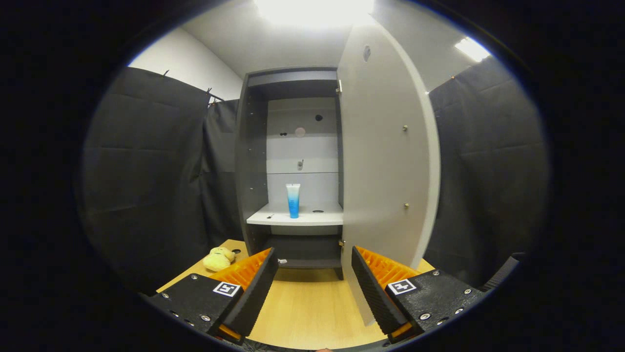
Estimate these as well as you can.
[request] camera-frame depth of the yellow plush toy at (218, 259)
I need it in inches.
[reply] ~20.2 in.
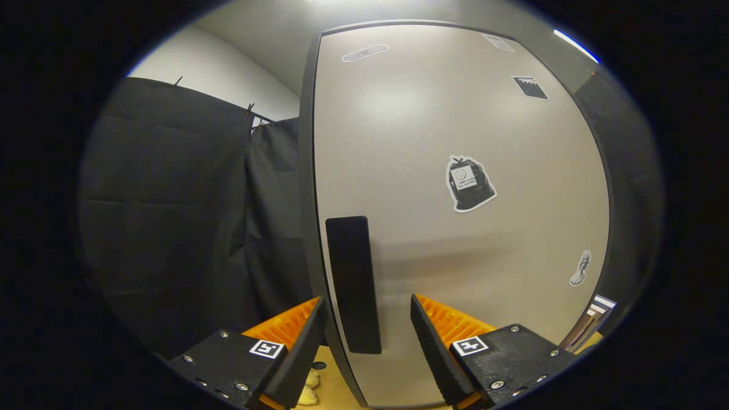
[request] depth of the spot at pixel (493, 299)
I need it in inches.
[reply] ~5.2 in.
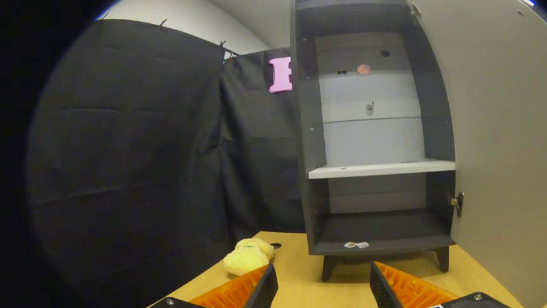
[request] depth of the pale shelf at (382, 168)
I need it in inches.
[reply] ~14.8 in.
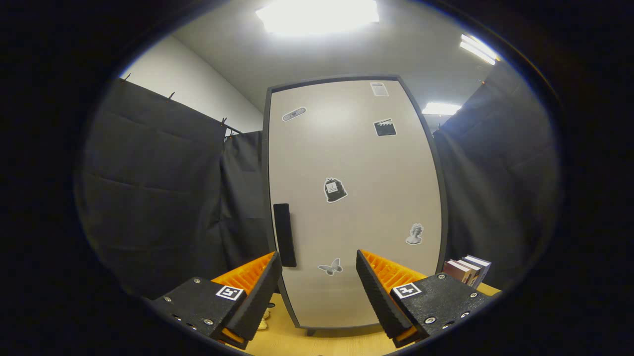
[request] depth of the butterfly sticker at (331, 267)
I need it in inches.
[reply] ~10.6 in.
